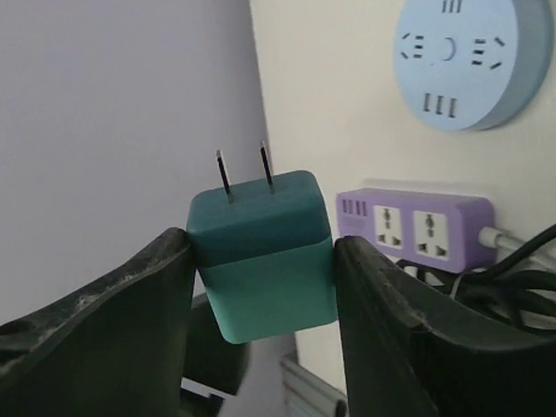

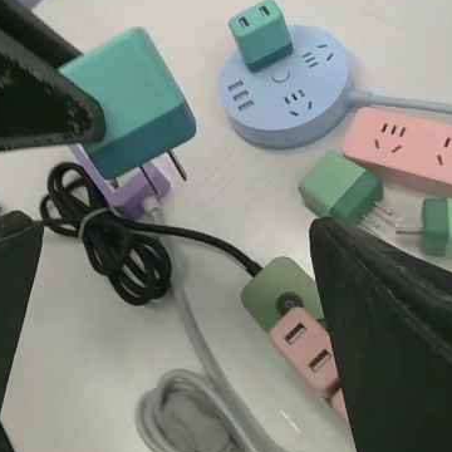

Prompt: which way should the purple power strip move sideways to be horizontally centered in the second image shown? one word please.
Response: right

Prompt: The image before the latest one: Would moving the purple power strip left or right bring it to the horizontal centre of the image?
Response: left

